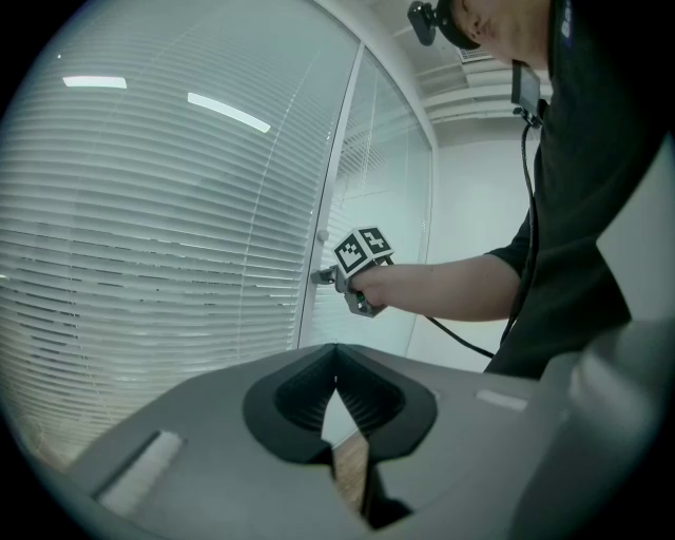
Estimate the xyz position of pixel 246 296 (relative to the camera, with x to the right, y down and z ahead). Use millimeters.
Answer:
(-188, 58, 299)

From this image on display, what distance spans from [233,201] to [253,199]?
0.04m

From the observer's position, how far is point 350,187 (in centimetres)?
45.3

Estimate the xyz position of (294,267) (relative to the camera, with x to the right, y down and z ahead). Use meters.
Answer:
(-0.102, -0.003, 0.370)

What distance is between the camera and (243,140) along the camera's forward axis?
0.799ft

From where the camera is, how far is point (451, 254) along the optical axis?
0.88 meters

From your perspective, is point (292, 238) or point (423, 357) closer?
point (292, 238)

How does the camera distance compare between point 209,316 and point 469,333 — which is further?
point 469,333

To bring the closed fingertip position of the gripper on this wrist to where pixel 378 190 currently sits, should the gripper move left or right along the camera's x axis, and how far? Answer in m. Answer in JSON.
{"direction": "right", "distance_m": 0.139}

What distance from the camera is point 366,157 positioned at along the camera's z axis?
48.3 centimetres

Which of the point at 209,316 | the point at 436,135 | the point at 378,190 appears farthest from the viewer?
the point at 436,135

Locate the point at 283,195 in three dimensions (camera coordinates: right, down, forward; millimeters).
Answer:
(-121, -162, 325)

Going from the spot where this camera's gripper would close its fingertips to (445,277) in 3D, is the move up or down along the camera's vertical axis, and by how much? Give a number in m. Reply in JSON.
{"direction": "up", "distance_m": 0.040}

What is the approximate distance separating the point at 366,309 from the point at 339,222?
0.26m

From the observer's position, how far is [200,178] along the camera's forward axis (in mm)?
211

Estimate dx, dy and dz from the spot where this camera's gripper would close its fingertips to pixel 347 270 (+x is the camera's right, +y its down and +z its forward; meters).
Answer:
(0.008, -0.050, 0.161)

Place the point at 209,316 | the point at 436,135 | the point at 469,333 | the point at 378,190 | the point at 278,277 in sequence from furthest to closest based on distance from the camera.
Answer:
1. the point at 436,135
2. the point at 469,333
3. the point at 378,190
4. the point at 278,277
5. the point at 209,316

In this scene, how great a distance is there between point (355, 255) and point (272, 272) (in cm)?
19.1

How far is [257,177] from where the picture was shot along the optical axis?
11.08 inches

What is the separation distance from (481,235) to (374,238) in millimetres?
982

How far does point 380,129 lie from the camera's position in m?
0.52

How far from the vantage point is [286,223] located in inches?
13.42

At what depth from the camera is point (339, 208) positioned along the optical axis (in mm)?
433

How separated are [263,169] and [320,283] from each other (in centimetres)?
28.0

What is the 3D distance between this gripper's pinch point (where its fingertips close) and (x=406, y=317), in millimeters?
837

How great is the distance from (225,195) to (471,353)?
126.0cm

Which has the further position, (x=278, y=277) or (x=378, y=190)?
(x=378, y=190)
